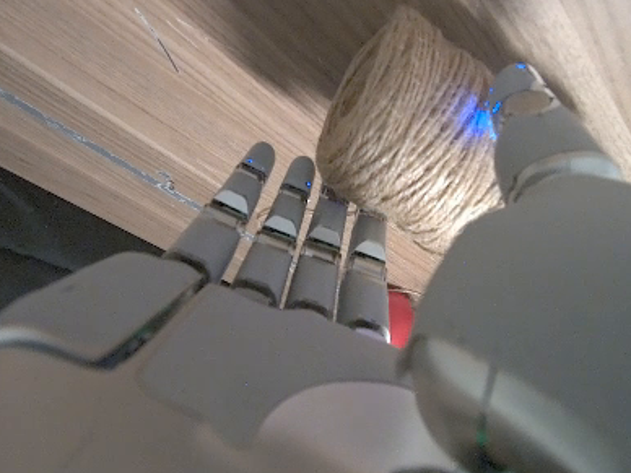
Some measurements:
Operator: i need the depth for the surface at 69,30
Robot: It's about 8.9 inches away.
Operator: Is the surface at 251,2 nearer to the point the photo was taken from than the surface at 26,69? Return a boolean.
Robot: true
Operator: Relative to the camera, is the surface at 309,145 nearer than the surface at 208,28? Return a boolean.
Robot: false
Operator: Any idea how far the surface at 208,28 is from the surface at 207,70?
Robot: That's roughly 1.2 inches.
